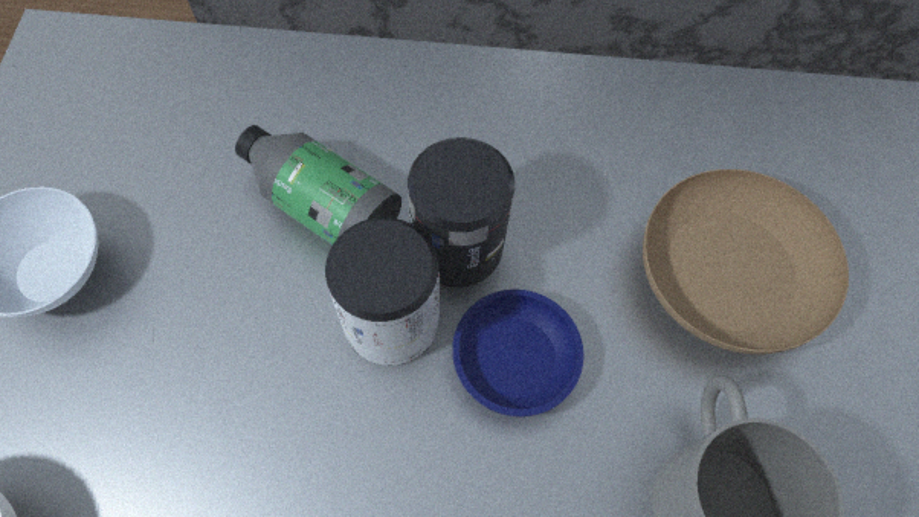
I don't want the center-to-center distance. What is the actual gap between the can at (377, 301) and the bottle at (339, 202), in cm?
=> 1.3 centimetres
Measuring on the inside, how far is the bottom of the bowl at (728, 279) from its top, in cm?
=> 3.0 centimetres
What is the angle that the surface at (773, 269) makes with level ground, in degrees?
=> 0°
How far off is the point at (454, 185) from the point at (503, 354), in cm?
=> 14.1 centimetres
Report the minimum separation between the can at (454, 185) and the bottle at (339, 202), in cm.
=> 1.5 centimetres
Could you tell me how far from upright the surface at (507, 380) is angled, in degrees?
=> 90°
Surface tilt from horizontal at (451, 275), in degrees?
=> 90°
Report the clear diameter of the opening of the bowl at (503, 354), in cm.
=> 8.6 centimetres
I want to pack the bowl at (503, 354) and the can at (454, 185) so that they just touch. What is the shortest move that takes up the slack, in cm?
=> 1.9 centimetres
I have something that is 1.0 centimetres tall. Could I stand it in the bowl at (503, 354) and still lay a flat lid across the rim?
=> yep
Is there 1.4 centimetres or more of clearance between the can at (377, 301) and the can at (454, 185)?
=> nope
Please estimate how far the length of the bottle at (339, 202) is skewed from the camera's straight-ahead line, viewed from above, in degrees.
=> 58°
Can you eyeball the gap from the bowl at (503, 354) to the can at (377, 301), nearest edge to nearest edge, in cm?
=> 1.5 centimetres
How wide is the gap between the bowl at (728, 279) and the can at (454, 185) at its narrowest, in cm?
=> 10.5 centimetres
